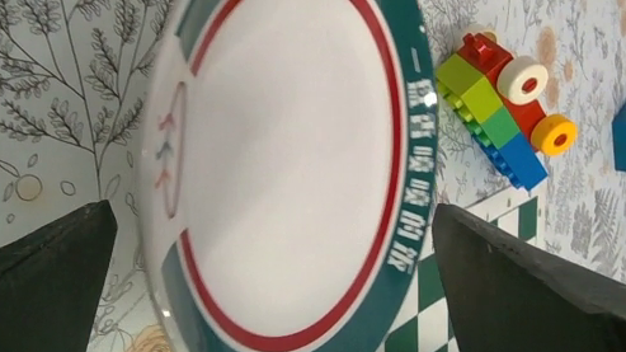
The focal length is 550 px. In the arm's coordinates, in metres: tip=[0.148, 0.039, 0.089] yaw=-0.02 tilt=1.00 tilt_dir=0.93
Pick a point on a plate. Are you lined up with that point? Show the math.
Plate: at (288, 120)
Going straight down, the gripper lands at: (126, 176)
Offset right in the image ~ 0.068 m
Offset up in the image ~ 0.019 m
Image right, in the arm's axes = (cos(yaw), sin(yaw)) = (cos(-0.02), sin(-0.02)) = (1.000, -0.020)
Image up, in the arm's axes = (-sin(yaw), cos(yaw)) = (0.020, 1.000)
Move = offset right * image right + offset up * image up = 0.068 * (1.000, -0.020) + 0.019 * (0.020, 1.000) = (0.068, 0.018) m
Target = tip + move = (0.148, 0.039) + (0.068, 0.018) = (0.216, 0.057) m
Distance to move = sqrt(0.068**2 + 0.018**2) = 0.070 m
Lined up (within 0.02 m)? 0.070 >= 0.02, so no
